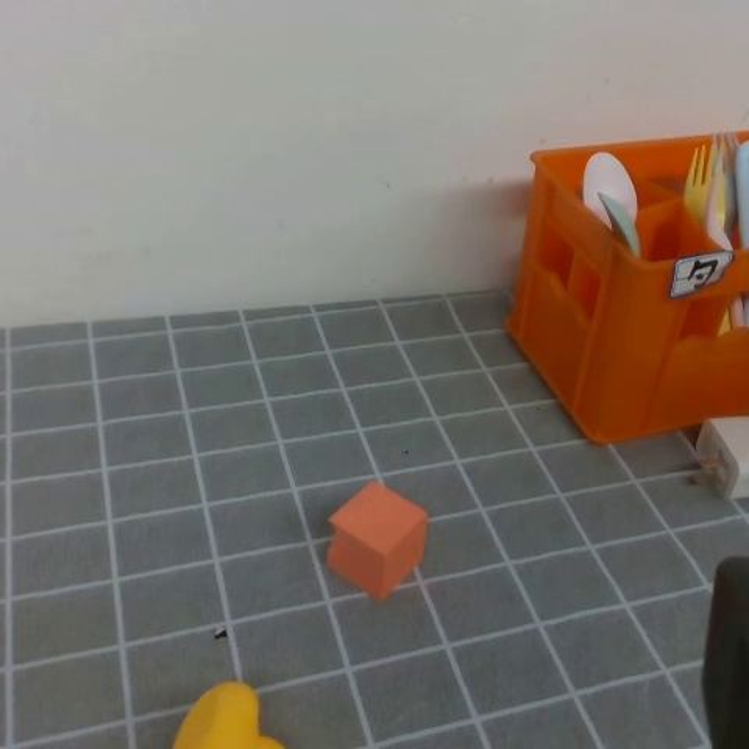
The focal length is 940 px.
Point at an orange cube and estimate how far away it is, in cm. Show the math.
Position in the image: (379, 539)
Edges: (347, 581), (403, 497)
Size in pixels = √((403 − 347)² + (581 − 497)²) = 101 px
True size ≈ 5.2 cm
Distance = focal length × true size ÷ size in pixels = 940 × 5.2 ÷ 101 = 48.4 cm
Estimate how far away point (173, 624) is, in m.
0.46
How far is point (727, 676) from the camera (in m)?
0.10
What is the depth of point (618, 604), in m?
0.50
